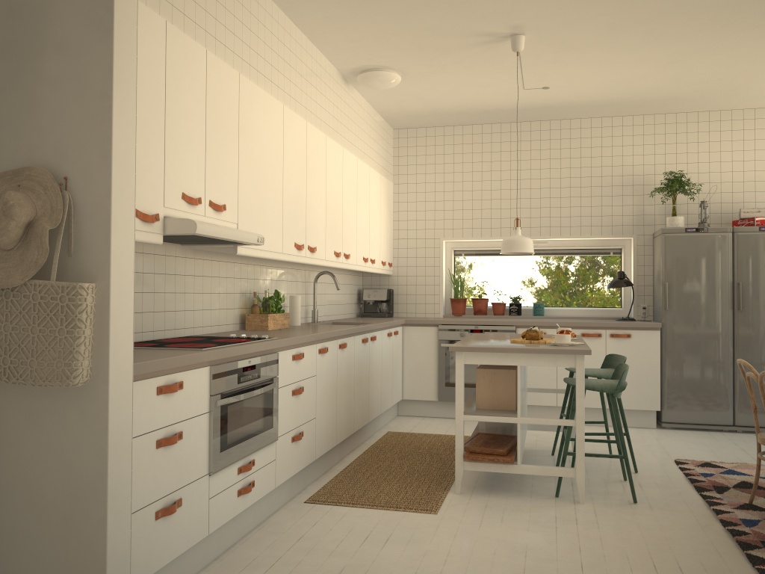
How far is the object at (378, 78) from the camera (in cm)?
523.4
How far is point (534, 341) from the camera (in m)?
4.228
